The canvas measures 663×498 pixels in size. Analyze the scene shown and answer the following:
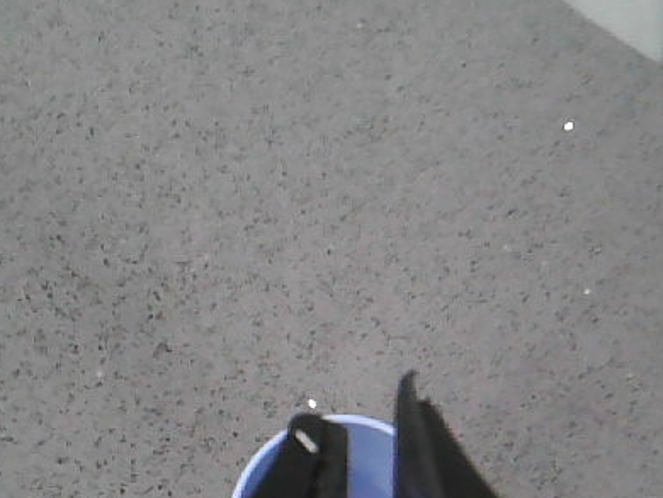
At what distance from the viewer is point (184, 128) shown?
52.9 centimetres

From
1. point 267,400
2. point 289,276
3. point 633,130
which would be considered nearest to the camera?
point 267,400

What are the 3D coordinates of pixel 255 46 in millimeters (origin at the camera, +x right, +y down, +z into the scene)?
(-52, -139, 577)

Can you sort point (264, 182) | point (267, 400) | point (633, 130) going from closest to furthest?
point (267, 400), point (264, 182), point (633, 130)

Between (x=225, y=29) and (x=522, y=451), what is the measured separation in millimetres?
347

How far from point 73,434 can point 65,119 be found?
0.208 m

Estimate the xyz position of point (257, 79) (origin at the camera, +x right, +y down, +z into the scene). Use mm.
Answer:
(-49, -113, 559)

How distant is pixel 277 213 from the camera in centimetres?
49.6

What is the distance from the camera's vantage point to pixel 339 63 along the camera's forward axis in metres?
0.574

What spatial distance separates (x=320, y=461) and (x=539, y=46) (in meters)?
0.553

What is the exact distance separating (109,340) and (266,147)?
0.159 metres

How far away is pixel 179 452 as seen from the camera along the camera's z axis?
1.341ft

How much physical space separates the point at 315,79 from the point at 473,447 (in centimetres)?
27.1

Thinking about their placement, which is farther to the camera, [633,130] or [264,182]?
[633,130]

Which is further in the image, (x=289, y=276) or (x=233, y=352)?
(x=289, y=276)

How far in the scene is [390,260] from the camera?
0.483 meters

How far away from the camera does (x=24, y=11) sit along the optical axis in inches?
22.74

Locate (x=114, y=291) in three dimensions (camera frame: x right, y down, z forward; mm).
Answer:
(-117, 23, 458)

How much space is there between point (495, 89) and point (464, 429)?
0.829 ft

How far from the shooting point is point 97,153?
20.14 inches

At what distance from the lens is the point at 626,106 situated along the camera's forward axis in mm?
572

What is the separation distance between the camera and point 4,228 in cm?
47.5

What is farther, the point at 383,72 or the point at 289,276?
the point at 383,72
